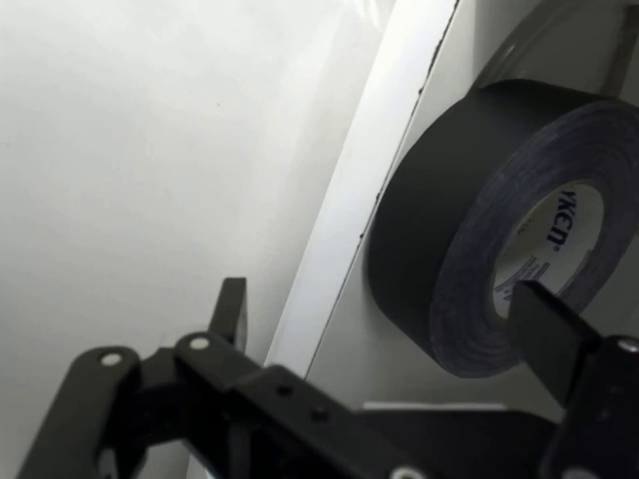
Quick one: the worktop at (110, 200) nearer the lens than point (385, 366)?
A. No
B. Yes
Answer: B
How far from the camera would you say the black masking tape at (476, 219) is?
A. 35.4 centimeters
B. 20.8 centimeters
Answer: B
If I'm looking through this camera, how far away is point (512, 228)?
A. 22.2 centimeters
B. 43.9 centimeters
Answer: A
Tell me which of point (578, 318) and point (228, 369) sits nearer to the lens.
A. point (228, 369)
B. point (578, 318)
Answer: A
